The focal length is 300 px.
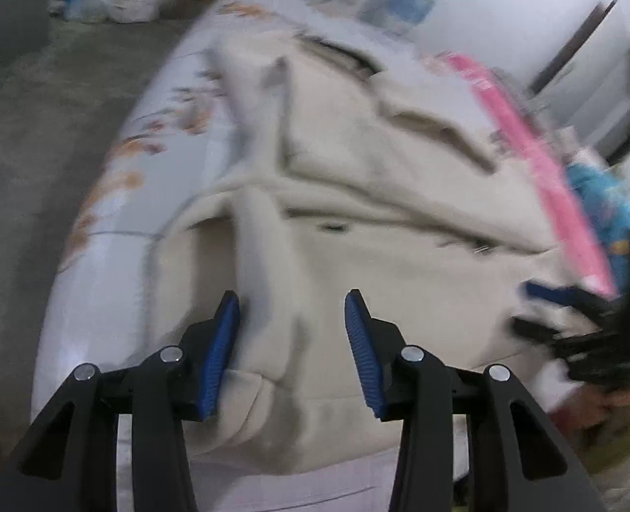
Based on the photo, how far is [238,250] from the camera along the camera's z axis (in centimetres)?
13.8

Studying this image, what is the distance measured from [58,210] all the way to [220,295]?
26.23 inches

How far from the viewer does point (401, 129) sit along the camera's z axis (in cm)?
27.2

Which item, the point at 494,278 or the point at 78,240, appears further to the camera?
the point at 494,278

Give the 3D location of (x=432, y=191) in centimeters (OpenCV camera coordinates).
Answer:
(9.7, -5.0, 22.9)

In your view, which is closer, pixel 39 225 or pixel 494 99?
pixel 39 225

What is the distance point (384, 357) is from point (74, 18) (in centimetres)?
171.6

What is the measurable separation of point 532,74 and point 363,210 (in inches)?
111.22

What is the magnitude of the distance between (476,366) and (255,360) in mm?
170

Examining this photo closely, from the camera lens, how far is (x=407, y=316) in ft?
0.569

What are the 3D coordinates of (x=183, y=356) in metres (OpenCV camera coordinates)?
(-0.035, 0.028, 0.074)

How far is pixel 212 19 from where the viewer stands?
270 millimetres

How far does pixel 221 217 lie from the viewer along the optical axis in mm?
147

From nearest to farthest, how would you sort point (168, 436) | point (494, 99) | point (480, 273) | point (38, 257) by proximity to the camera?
point (168, 436), point (480, 273), point (38, 257), point (494, 99)

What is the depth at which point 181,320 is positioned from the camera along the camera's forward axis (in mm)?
122

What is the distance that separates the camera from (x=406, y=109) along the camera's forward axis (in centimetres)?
26.3

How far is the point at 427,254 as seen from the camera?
0.674 feet

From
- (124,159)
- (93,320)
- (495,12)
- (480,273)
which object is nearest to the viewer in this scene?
(93,320)

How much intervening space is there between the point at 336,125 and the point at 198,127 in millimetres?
97

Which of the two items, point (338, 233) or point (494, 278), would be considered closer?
point (338, 233)

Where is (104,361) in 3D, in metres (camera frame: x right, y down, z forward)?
(-0.089, 0.049, 0.100)

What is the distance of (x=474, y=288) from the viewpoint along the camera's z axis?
21.2 centimetres

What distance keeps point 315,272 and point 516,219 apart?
0.272 meters
